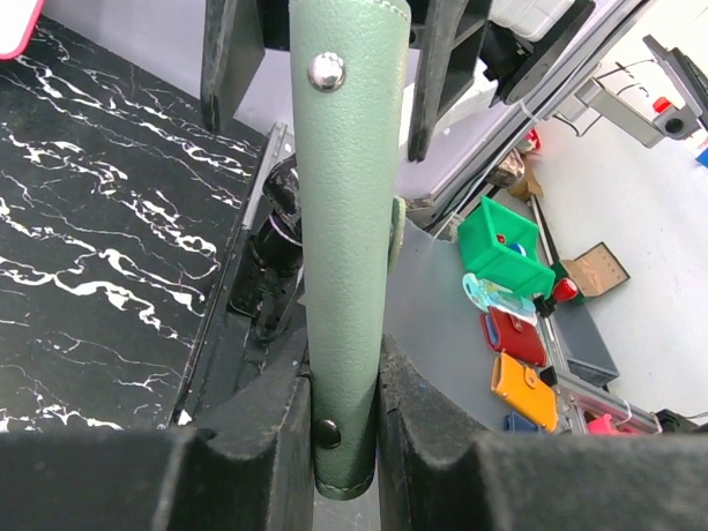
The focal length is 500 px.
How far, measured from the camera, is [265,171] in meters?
0.703

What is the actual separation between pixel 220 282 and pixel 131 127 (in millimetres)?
238

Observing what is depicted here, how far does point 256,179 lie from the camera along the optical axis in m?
0.683

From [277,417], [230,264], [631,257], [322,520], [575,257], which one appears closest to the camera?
[277,417]

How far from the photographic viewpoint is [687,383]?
2124 millimetres

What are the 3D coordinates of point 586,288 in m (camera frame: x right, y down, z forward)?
(1.274, 0.123, 2.727)

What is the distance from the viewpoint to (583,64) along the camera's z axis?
26.51 inches

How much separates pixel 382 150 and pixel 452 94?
0.105 meters

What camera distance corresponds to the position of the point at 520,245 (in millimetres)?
898

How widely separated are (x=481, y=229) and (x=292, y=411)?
0.799m

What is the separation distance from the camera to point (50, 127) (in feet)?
1.758

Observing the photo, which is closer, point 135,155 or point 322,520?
point 322,520

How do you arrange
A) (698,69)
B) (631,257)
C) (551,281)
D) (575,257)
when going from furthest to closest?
(575,257) > (631,257) > (551,281) > (698,69)

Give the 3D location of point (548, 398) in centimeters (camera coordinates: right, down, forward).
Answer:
(28.7, 19.7, 73.2)

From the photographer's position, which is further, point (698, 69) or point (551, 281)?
point (551, 281)

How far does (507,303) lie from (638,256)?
6.929 feet

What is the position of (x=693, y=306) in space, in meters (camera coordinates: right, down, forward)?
(1.539, 0.185, 2.237)

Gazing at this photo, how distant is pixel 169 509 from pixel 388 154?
75 millimetres

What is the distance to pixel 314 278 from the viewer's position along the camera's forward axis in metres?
0.101

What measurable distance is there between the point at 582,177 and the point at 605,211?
0.342m

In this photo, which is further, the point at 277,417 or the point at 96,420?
the point at 96,420

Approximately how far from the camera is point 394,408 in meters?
0.085

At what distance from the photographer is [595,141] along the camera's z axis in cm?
311.7
